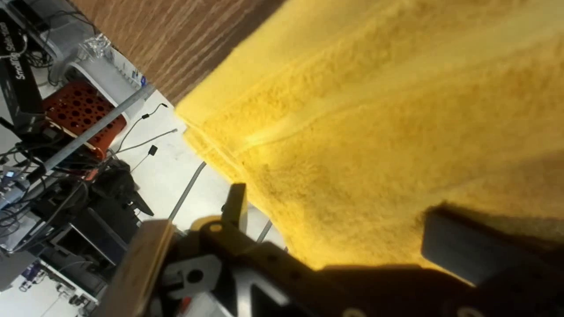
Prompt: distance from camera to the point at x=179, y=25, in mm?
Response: 155

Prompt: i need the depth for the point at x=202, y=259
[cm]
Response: 10.1

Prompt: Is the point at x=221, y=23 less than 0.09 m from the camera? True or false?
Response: False.

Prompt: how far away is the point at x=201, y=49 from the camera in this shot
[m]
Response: 0.158

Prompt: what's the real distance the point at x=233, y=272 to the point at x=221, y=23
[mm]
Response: 105

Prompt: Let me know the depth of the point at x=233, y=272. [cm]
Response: 9.7

